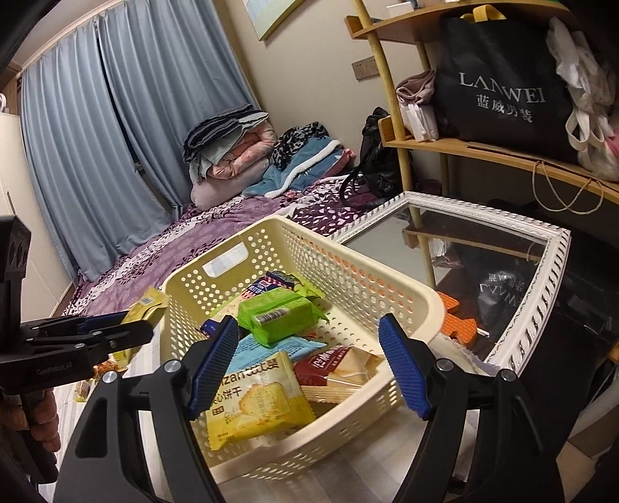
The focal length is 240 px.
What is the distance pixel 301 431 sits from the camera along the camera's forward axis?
8.8cm

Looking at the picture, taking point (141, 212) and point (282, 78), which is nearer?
point (282, 78)

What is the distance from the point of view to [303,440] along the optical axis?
84 millimetres

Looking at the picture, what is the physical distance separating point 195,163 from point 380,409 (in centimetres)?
145.1

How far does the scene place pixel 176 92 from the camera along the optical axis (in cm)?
122.4

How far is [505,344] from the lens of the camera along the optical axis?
0.526 feet

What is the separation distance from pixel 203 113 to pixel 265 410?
1884mm

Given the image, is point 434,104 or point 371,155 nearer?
point 434,104

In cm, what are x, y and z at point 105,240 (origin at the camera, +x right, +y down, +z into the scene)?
(-141.2, -10.4, 119.9)

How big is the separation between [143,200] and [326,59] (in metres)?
1.382

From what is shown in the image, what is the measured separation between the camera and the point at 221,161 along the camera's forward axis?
4.036 feet

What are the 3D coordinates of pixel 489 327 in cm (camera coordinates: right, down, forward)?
(19.4, 7.8, 19.3)

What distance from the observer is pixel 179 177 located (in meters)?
1.449

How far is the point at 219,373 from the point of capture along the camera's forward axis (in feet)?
0.274

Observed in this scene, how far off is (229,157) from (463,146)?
1.218 m

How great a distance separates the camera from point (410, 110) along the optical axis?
1.450 feet

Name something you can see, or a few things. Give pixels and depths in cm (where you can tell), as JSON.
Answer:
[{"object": "light blue pack", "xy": [267, 346], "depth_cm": 18.8}, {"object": "yellow biscuit pack", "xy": [255, 402], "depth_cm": 12.6}, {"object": "white-framed glass table", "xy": [484, 248]}, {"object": "green pack", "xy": [277, 315], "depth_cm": 19.7}, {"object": "red wafer pack", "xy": [333, 364], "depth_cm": 16.2}, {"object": "black bag", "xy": [499, 85]}]

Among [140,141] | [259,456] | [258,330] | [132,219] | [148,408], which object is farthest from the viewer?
[132,219]
